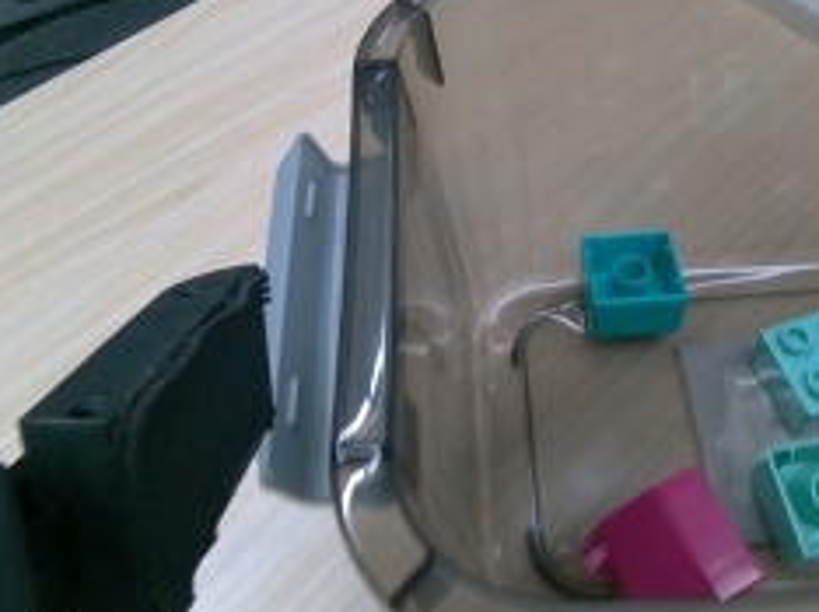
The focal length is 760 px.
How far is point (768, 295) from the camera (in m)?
0.281
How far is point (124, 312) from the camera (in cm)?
29.8
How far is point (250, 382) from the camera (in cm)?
9.1
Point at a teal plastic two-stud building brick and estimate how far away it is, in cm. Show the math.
Pixel: (631, 267)
Opposite edges: (630, 231), (640, 332)
Size in the image = √((640 - 630)² + (332 - 231)²) = 101 px
Physical size ≈ 3.6 cm
Depth = focal length × physical size / size in the image = 760 × 3.6 / 101 = 27.1 cm
